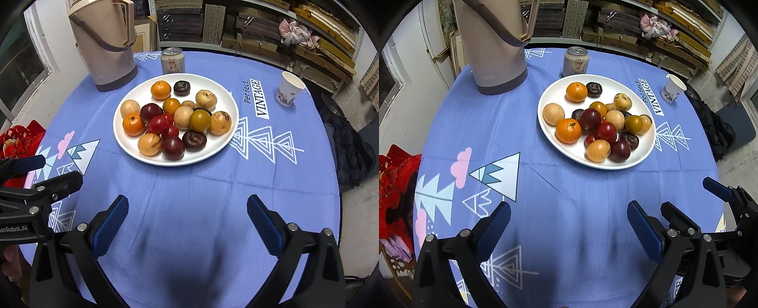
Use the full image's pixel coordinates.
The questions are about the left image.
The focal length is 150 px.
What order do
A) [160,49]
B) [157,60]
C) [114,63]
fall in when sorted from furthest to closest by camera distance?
[160,49] → [157,60] → [114,63]

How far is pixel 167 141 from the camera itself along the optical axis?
0.746 ft

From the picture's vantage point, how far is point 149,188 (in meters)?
0.241

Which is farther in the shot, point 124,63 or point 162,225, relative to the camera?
point 124,63

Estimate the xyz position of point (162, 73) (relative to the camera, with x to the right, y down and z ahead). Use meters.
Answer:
(-0.070, -0.238, 0.369)

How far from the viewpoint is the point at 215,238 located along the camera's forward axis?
0.200 metres

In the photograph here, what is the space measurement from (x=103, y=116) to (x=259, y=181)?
1.298ft

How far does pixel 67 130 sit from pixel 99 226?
15.94 inches

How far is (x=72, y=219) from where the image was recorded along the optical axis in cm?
20.9

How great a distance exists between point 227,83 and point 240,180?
0.279m

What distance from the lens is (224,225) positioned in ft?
0.688

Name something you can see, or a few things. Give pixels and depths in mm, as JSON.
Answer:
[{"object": "fruits", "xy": [183, 117], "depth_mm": 258}, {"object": "can", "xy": [172, 62], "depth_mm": 316}, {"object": "white plate", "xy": [133, 146], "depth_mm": 262}]

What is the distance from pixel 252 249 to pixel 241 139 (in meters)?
0.211

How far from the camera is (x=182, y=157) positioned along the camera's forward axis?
0.251m

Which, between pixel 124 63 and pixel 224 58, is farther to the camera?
pixel 224 58

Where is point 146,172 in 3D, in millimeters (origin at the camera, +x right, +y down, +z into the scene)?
(-72, 29, 254)

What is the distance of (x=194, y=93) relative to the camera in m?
0.337

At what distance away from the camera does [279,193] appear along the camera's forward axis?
22.6cm
